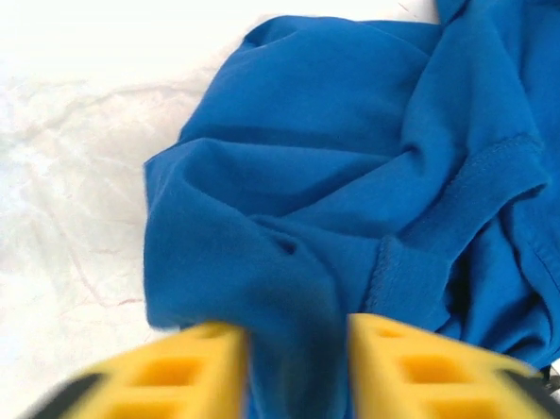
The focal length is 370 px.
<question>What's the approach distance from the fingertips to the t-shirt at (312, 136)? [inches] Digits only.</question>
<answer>5</answer>
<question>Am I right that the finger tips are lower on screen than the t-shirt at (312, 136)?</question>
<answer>yes</answer>
